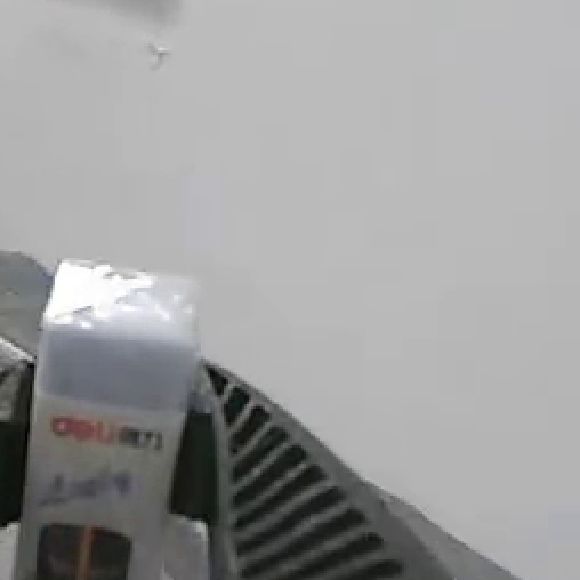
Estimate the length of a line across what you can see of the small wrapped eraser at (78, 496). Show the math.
Physical span ≈ 1.7 cm
Opposite edges: (25, 490), (170, 507)
Span in the image = √((170 − 25)² + (507 − 490)²) = 146 px
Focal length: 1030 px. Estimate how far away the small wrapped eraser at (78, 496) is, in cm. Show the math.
Depth = focal length × physical span ÷ span in the image = 1030 × 1.7 ÷ 146 = 12.0 cm
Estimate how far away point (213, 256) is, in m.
0.662
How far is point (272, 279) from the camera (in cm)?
62.6
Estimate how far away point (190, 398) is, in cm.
11.5
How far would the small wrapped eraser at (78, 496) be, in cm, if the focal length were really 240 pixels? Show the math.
Depth = focal length × physical span ÷ span in the image = 240 × 1.7 ÷ 146 = 2.8 cm
